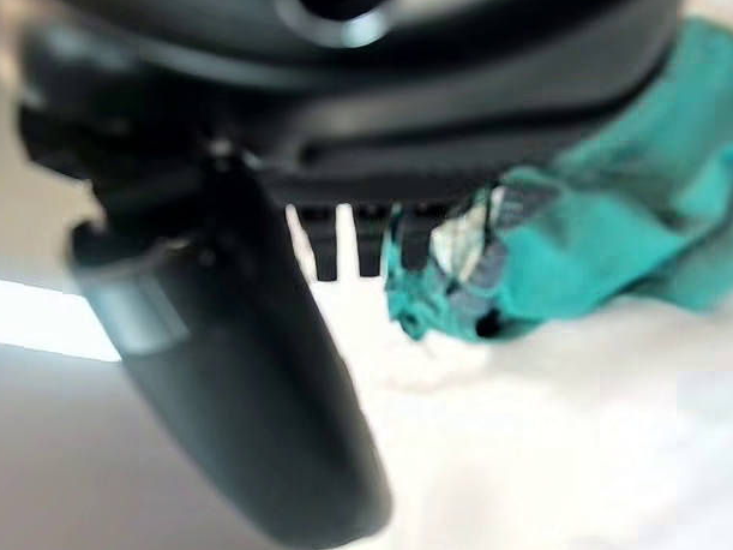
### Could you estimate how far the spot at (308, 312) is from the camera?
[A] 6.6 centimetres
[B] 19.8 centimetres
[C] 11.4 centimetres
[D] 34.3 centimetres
A

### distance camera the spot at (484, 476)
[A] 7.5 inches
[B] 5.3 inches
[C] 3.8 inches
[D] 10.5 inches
D

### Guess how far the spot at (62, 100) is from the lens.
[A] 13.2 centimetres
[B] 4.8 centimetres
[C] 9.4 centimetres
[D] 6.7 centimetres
B

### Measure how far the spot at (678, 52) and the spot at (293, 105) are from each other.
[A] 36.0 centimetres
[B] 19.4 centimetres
B

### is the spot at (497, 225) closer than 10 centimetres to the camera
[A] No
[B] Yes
A

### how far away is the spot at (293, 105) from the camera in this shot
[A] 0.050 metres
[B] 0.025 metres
A

